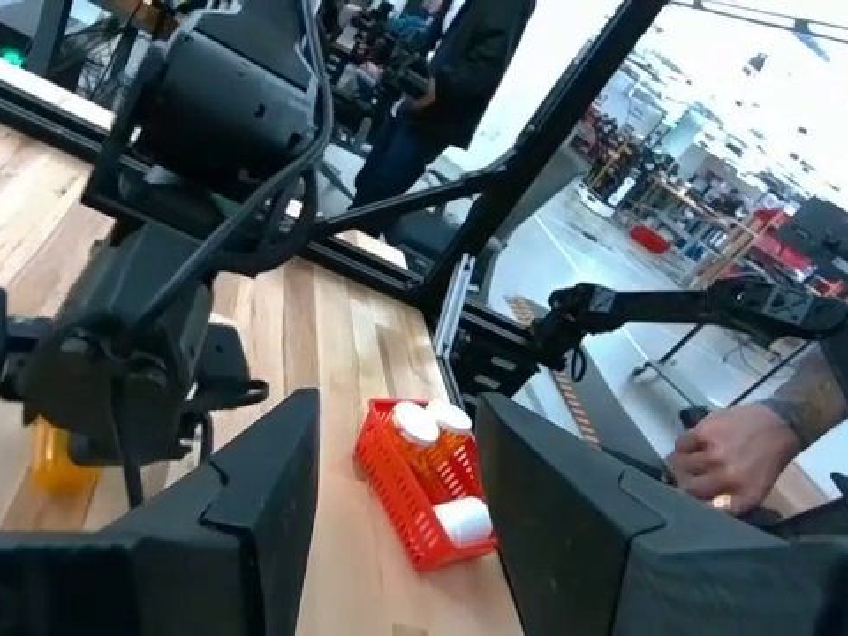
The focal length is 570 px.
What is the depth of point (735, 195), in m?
4.468
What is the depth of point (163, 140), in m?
0.233
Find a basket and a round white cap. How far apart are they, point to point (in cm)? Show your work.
Basket: pixel (430, 548), depth ≈ 46.3 cm
Round white cap: pixel (414, 423), depth ≈ 50.2 cm
Gap across the image ≈ 9.6 cm
Depth gap = 50.2 - 46.3 = 3.9 cm
Straight-line distance = √(gap across the image² + depth gap²) = √(9.6² + 3.9²) = 10.4 cm
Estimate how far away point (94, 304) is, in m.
0.203
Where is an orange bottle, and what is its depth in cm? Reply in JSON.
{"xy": [60, 476], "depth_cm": 36.5}
